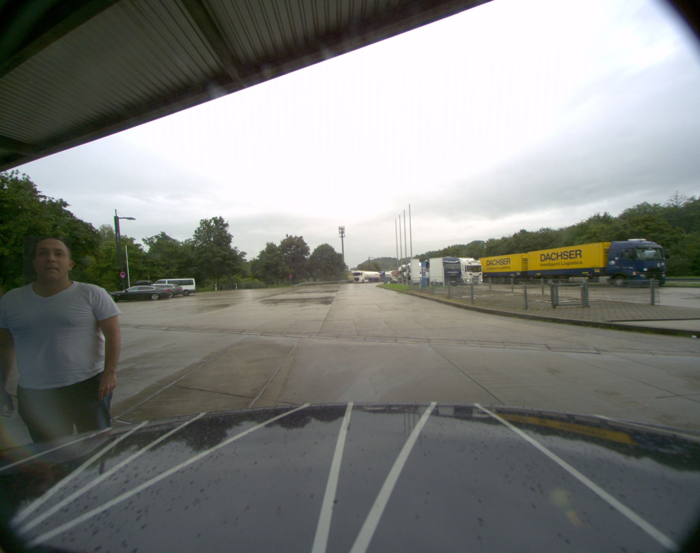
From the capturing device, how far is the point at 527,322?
25.9 feet

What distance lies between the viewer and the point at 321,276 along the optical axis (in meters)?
65.5

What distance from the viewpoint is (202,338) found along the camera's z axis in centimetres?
723

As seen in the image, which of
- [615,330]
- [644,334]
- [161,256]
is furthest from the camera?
[161,256]

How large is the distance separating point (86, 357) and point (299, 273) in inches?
2397

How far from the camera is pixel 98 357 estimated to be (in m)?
1.62

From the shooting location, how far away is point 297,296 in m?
22.7

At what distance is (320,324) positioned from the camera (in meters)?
8.71

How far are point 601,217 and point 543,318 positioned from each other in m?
46.8

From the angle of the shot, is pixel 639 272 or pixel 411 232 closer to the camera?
pixel 639 272

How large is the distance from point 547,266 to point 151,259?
173ft

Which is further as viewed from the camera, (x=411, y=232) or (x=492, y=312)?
(x=411, y=232)

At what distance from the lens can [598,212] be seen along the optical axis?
40.4 metres

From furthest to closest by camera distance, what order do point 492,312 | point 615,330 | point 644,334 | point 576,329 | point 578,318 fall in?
point 492,312 > point 578,318 > point 576,329 > point 615,330 > point 644,334

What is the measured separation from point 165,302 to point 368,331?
2054 cm

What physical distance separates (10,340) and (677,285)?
33.1 meters

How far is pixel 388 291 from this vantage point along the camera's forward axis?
2524 centimetres

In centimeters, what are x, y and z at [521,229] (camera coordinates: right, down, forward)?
(3769, -1095, 5450)

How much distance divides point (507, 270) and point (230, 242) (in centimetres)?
4487

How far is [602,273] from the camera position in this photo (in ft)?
71.6

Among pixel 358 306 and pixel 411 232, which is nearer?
pixel 358 306

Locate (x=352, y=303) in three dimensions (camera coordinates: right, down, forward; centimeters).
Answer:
(10, 151, 1557)

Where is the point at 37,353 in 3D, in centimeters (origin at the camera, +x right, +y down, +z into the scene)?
(-183, 43, 144)
